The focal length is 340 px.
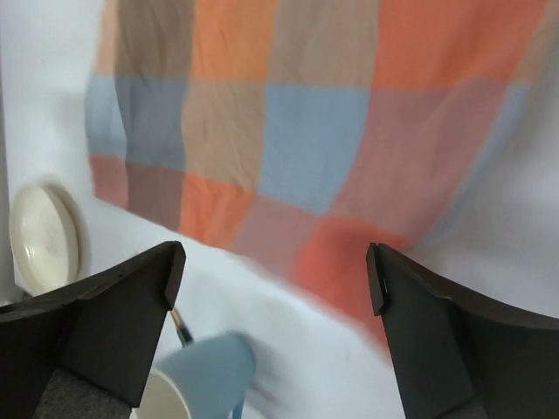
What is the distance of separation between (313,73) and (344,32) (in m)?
0.04

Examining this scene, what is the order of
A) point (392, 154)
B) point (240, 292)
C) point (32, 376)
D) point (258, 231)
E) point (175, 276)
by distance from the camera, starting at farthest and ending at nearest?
1. point (240, 292)
2. point (258, 231)
3. point (392, 154)
4. point (175, 276)
5. point (32, 376)

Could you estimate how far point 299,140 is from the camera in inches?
11.72

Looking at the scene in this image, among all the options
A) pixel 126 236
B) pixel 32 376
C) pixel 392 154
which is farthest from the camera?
pixel 126 236

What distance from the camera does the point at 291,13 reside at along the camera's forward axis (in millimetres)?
285

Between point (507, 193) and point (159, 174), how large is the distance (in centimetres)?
34.6

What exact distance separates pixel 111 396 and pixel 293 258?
0.23 m

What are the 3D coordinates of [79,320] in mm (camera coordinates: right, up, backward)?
(-50, -27, -81)

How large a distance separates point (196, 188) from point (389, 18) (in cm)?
24.3

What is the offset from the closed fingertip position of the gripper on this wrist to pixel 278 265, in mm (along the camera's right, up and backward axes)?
(-3, -37, -178)

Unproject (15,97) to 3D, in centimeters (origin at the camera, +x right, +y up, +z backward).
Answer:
(-46.4, 18.7, -57.8)

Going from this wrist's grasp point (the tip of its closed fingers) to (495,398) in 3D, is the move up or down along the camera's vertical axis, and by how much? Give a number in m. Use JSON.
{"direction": "down", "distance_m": 0.018}

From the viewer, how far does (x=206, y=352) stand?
1.095ft

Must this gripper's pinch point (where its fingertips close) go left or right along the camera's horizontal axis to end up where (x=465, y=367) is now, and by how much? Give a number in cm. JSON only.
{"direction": "right", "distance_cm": 4.4}

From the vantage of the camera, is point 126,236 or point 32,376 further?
point 126,236

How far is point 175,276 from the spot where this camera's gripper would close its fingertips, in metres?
0.04

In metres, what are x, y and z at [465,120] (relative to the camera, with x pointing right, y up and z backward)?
(0.120, 0.058, -0.228)

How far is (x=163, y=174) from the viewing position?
398 mm

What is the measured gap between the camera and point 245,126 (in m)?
0.33

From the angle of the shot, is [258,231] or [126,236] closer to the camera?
[258,231]

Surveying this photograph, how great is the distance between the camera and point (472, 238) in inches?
9.50

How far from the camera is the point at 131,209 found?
1.441ft

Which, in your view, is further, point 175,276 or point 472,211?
point 472,211

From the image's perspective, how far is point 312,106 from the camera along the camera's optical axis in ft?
0.94

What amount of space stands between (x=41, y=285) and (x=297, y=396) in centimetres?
52.1

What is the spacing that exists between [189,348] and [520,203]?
30.8cm

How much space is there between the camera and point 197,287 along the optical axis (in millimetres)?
398
